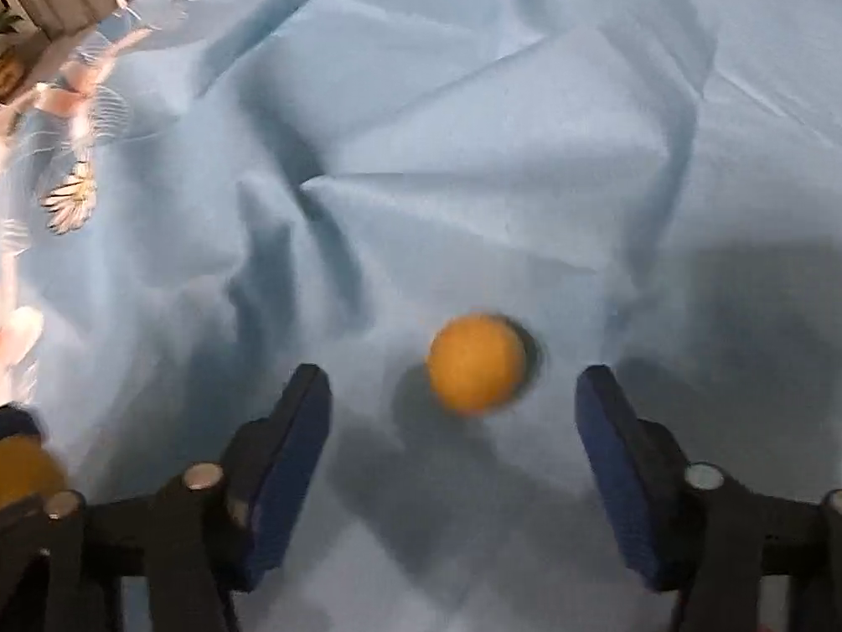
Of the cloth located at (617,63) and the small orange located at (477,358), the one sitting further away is the cloth.
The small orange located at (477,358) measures twenty-six millimetres across.
